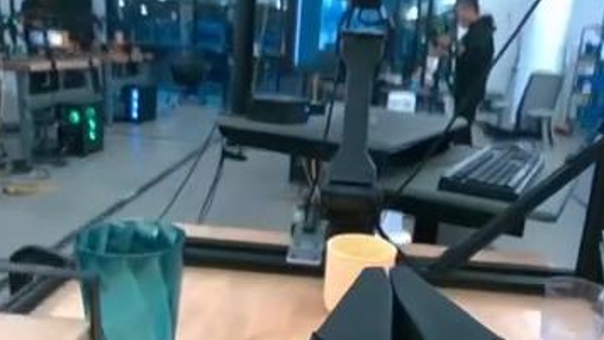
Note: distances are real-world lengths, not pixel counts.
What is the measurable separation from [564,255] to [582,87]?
4.483 meters

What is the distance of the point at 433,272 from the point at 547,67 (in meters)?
4.889

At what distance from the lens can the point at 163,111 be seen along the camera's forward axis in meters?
5.955

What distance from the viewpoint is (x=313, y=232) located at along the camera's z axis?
0.903 metres

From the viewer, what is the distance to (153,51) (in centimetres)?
572.3

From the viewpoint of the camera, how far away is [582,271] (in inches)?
30.33

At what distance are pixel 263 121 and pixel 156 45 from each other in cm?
477.9

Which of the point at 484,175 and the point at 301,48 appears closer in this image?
the point at 484,175

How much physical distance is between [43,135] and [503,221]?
4.978 m

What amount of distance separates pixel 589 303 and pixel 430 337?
0.613m

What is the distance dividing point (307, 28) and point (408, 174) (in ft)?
1.272

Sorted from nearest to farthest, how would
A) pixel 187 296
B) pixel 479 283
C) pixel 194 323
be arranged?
pixel 194 323, pixel 187 296, pixel 479 283

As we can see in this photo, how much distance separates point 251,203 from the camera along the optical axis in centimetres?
379.1

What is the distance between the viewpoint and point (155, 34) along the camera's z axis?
5680 millimetres

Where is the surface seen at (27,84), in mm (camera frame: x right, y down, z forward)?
(-2279, -709, 4766)

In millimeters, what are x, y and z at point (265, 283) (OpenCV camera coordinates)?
(-50, 157, 763)

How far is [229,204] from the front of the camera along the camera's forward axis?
372.7cm

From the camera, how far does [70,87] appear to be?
5579 mm

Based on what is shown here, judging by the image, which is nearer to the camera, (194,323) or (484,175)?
(194,323)

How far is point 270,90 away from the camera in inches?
51.70

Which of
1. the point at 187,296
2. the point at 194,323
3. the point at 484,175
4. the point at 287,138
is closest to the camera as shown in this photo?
the point at 194,323

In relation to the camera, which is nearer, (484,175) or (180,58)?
(484,175)

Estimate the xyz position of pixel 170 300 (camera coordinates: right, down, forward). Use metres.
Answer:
(-0.111, 0.111, 0.469)
